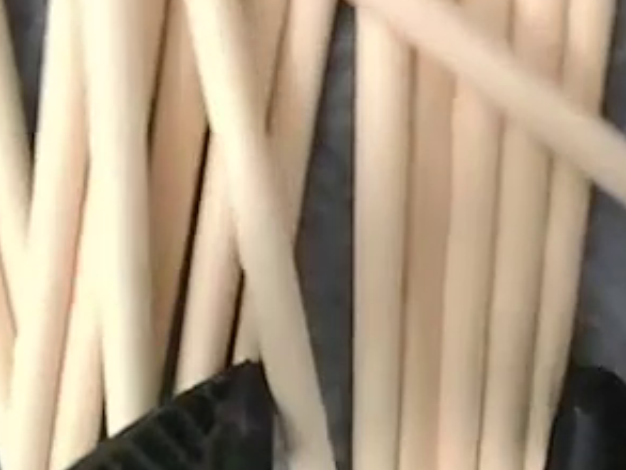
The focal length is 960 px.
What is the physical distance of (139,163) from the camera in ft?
0.35

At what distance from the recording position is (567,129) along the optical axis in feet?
0.33

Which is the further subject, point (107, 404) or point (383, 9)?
point (107, 404)

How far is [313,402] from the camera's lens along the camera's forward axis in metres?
0.12

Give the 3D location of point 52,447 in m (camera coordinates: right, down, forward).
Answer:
(-0.032, 0.026, 0.121)

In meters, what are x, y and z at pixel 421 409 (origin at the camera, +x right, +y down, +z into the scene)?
(0.014, 0.023, 0.124)

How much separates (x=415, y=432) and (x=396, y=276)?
0.076 ft

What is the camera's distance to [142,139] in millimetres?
107

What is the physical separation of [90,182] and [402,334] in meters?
0.04

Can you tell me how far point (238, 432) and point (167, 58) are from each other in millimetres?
42

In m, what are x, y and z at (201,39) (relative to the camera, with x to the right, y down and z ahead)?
(-0.012, -0.021, 0.102)

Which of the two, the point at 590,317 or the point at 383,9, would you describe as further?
the point at 590,317

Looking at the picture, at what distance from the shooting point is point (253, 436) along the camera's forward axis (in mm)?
111

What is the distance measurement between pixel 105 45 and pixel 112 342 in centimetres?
3.5

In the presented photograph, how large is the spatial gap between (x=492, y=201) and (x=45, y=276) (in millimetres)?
51

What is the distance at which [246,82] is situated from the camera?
103mm

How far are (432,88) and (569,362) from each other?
0.04 m

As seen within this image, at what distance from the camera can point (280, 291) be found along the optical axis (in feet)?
0.37

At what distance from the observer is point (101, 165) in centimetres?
10.6

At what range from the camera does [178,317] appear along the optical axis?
0.12 metres
